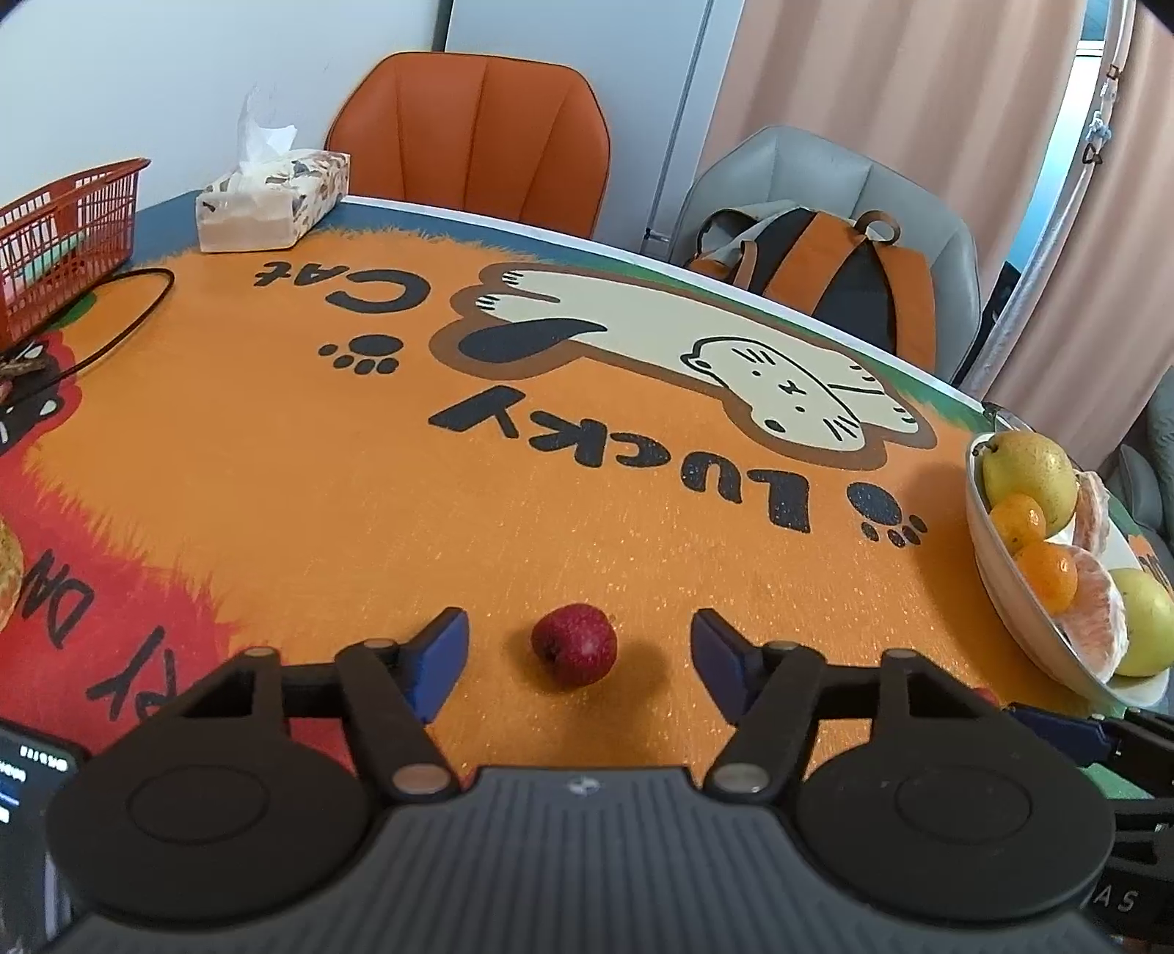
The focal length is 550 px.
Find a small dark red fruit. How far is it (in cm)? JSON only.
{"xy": [572, 641], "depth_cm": 14.9}
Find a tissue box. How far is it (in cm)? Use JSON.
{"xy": [266, 207], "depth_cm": 31.0}
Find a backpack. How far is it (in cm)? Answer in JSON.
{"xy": [817, 263], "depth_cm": 61.5}
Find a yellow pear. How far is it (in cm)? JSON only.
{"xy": [1021, 461], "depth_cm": 23.4}
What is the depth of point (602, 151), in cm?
78.1
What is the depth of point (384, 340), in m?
0.27
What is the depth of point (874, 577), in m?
0.22
